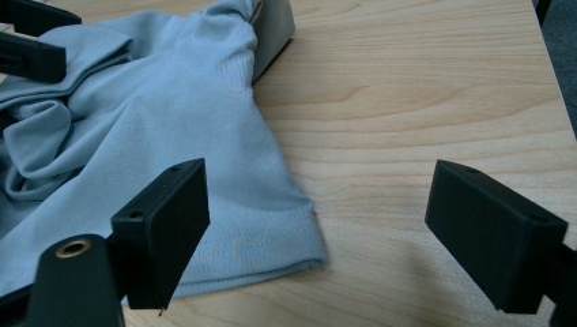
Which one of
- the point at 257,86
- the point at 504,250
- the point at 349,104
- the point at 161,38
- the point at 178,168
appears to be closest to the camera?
the point at 504,250

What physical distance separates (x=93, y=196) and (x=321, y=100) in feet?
0.433

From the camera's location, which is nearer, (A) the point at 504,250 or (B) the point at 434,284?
(A) the point at 504,250

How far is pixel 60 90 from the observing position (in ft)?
0.600

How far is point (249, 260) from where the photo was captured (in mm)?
124

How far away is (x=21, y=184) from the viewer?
176 millimetres

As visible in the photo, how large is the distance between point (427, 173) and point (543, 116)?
0.061 meters

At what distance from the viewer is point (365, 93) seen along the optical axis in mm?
171

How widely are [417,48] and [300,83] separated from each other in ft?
0.247

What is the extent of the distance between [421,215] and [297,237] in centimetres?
5.2

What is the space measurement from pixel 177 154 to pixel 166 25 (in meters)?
0.154

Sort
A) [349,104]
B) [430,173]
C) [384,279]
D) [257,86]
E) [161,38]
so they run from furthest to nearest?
[161,38]
[257,86]
[349,104]
[430,173]
[384,279]

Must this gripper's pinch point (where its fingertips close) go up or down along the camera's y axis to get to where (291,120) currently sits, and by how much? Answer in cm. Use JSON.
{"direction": "up", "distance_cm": 3.2}

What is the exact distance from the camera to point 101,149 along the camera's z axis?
0.143 meters

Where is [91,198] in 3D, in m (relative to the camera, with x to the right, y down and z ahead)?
(-0.096, 0.017, 0.144)

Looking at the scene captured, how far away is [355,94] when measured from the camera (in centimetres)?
17.2

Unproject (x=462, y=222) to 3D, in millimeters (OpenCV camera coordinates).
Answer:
(47, 16, 79)

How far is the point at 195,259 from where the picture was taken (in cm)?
12.7

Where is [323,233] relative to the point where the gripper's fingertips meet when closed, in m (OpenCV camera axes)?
(0.006, 0.024, 0.016)

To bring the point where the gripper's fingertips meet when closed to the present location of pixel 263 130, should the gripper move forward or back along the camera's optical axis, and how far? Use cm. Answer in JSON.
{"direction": "forward", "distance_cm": 2.0}

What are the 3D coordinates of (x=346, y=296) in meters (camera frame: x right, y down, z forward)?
(0.022, 0.050, 0.111)

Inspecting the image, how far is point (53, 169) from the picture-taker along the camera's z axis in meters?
0.165

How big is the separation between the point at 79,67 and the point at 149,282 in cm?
18.4

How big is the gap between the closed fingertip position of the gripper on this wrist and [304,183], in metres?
0.034

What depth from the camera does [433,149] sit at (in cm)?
13.9

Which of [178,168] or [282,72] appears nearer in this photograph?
[178,168]

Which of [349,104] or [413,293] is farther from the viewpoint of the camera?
[349,104]
